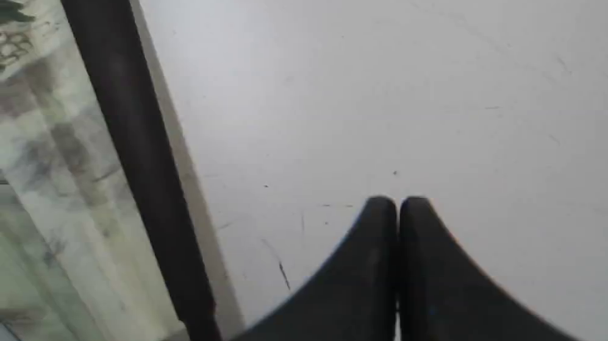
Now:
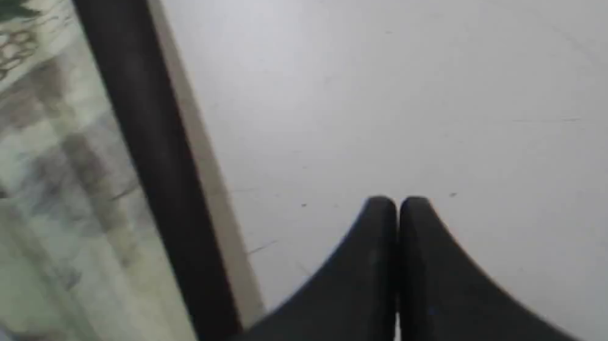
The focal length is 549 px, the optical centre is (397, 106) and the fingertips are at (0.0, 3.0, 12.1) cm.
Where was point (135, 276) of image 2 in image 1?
[115, 246]
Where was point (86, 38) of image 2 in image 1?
[75, 41]
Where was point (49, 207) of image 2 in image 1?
[38, 185]
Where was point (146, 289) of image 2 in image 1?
[124, 257]
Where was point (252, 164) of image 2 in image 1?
[220, 152]
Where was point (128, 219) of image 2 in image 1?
[109, 197]
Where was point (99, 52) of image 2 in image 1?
[85, 54]
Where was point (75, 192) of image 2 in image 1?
[62, 173]
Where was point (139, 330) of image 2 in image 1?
[118, 291]
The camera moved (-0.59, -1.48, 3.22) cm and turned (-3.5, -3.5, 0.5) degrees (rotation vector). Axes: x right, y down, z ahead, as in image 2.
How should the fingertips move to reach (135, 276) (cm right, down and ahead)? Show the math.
Match in image 1: (115, 246)
Lens distortion: small
With the camera's turn undone = (115, 246) rotated by (3.5, 3.5, -0.5) degrees = (161, 210)
Shift in y = 210 − 276 = -66 px
Pixels from centre = 210 − 106 = 104 px
Depth = (focal length × move down − pixels from centre × move ahead) / shift = (549 × (-1.48) − 104 × 3.22) / (-66) = (-812.52 − 334.88) / (-66) = -1147.4 / (-66) = 17.4 cm
Right of the camera = (x − centre x) × depth / focal length = (135 − 397) × 17.4 / 549 = -8.3 cm
Down from the camera = (y − centre y) × depth / focal length = (276 − 106) × 17.4 / 549 = 5.4 cm
From the fingertips = (right, down, depth) − fingertips = (-8.3, 5.4, 17.4) − (0.0, 3.0, 12.1) = (-8.3, 2.4, 5.3) cm
Between the fingers? no
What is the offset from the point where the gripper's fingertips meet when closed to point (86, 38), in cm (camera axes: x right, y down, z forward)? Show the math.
Match in image 1: (75, 41)
Lens distortion: small
With the camera's turn undone = (75, 41) rotated by (3.5, 3.5, -0.5) degrees = (115, 12)
Shift in x = 115 − 86 = 29 px
Pixels from centre = 115 − 397 = -282 px
Depth = (focal length × move right − pixels from centre × move ahead) / shift = (549 × (-0.59) − (-282) × 3.22) / 29 = (-323.91 − (-908.04)) / 29 = 584.13 / 29 = 20.1 cm
Right of the camera ≈ -11.2 cm
Down from the camera ≈ -2.5 cm
From the fingertips = (right, down, depth) − fingertips = (-11.2, -2.5, 20.1) − (0.0, 3.0, 12.1) = (-11.2, -5.5, 8.0) cm
Between the fingers? no
